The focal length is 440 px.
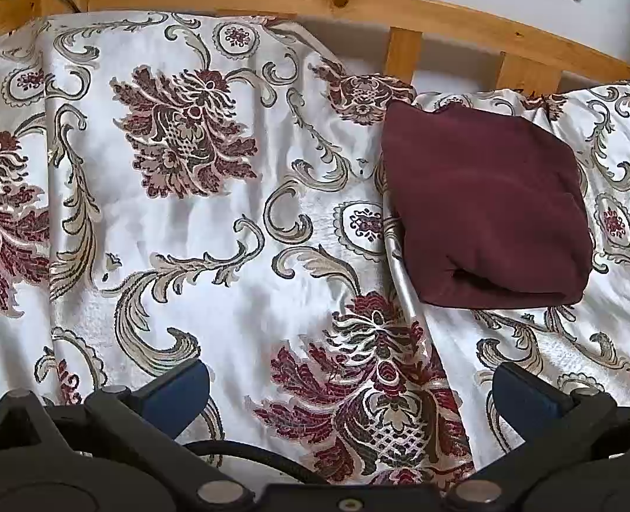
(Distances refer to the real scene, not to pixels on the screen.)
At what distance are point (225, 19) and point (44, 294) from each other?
17.59 inches

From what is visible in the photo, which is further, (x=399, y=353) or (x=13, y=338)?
(x=399, y=353)

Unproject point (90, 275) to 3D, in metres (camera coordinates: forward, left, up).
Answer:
(0.260, 0.144, -0.012)

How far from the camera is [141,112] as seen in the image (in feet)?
1.206

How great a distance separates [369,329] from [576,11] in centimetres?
71.7

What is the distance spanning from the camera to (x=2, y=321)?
0.205m

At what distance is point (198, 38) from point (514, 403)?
509mm

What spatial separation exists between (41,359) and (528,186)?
0.409 m

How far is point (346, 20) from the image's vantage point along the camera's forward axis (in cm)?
58.5

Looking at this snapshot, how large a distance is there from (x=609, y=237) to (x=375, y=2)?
0.447 meters

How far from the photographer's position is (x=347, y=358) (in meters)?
0.288

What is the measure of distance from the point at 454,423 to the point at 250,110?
1.245 feet

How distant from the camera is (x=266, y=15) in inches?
22.25

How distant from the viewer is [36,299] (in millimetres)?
230

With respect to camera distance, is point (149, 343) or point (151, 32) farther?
point (151, 32)

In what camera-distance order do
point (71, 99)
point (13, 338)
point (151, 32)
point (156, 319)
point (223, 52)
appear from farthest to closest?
point (223, 52)
point (151, 32)
point (71, 99)
point (156, 319)
point (13, 338)

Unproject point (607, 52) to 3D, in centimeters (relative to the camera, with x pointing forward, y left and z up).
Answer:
(65.0, -54.8, 39.6)

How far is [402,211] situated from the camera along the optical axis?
1.182 ft

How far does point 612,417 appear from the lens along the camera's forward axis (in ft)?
0.251

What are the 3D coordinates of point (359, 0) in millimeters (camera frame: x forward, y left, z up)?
(559, -56, 364)

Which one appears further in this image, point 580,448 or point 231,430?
point 231,430

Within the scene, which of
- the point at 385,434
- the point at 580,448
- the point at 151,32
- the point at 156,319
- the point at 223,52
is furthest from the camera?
the point at 223,52

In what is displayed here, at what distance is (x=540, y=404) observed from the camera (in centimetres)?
10.2
